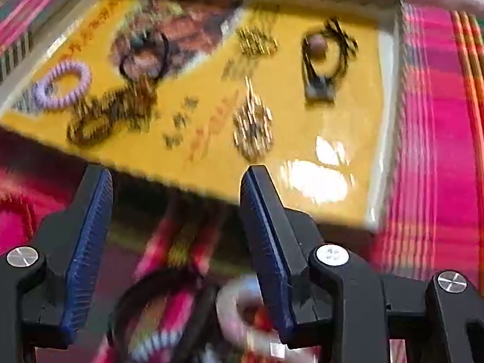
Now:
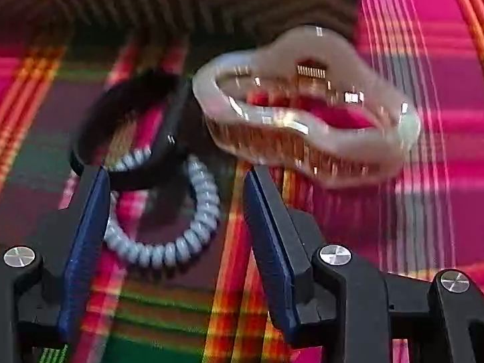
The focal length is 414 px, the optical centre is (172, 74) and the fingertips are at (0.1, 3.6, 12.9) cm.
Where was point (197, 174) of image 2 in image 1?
[208, 360]
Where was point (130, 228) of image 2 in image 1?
out of view
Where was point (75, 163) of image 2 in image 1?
[110, 336]
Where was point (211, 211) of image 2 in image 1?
out of view
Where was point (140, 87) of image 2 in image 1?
[172, 277]
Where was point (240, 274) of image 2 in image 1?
out of view
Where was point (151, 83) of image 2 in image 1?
[182, 275]
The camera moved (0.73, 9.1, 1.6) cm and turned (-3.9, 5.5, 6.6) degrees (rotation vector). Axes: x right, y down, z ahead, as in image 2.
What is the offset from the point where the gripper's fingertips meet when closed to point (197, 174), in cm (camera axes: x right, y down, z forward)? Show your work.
In image 1: (208, 360)
Lens distortion: too large to triangulate
Depth by eye ~ 16.8 cm
Right of the camera = (x - centre x) * depth / focal length = (197 - 172) * 16.8 / 414 = 1.0 cm
Down from the camera = (y - centre y) * depth / focal length = (174 - 74) * 16.8 / 414 = 4.1 cm
Offset = (right, down, depth) - fingertips = (1.0, 4.1, 16.8) - (0.1, 3.6, 12.9) = (0.9, 0.5, 3.9) cm
Between the fingers? no
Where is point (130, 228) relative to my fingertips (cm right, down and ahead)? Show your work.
In image 1: out of view, so can't triangulate
Depth by eye ~ 16.3 cm
Right of the camera ~ -1.7 cm
Down from the camera ~ 6.4 cm
Offset = (right, down, depth) - fingertips = (-1.7, 6.4, 16.3) - (0.1, 3.6, 12.9) = (-1.8, 2.8, 3.4) cm
Between the fingers? no
